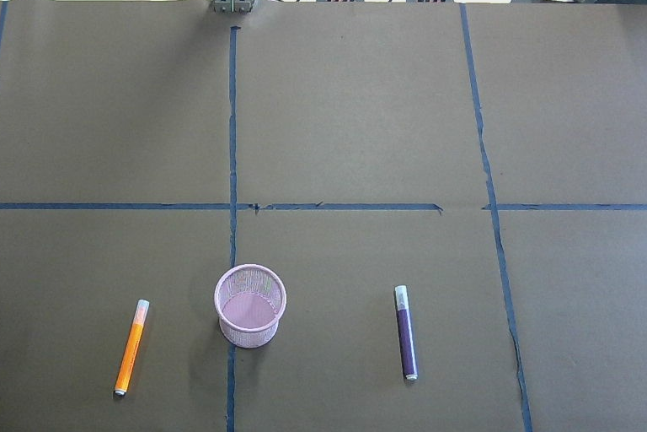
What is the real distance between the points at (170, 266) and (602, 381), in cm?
62.6
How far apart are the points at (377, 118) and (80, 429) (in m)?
0.66
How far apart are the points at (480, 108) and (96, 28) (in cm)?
66.5
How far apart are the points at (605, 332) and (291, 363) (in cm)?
44.6
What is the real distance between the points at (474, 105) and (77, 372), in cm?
75.3
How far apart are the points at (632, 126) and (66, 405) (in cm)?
97.5
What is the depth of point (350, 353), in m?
0.82
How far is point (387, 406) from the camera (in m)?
0.79
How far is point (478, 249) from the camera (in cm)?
87.8
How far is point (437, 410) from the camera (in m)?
0.79
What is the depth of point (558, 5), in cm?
104.4
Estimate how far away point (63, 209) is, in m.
0.90
